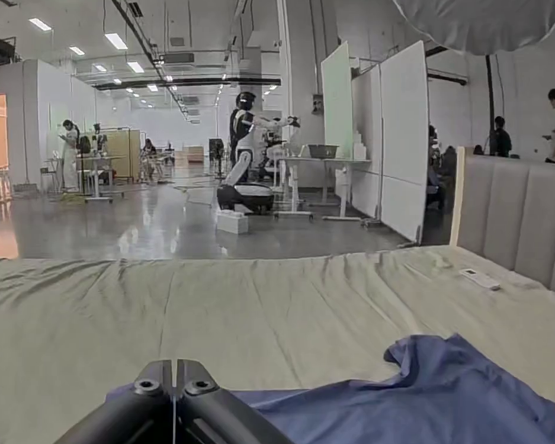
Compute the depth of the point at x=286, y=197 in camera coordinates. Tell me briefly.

About 16.5 ft.

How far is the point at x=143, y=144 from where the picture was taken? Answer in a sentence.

It's roughly 22.0 ft from the lens.

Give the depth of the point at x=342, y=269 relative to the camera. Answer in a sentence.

The camera is 3.3 ft from the point at x=342, y=269.

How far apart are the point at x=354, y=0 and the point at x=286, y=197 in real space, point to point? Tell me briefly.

About 15.8 ft, straight-line.

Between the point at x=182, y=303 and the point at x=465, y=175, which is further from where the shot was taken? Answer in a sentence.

It's the point at x=465, y=175.

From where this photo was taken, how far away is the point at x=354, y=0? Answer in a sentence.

It's about 20.6 ft away.

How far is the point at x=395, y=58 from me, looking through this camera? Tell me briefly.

About 9.9 ft.

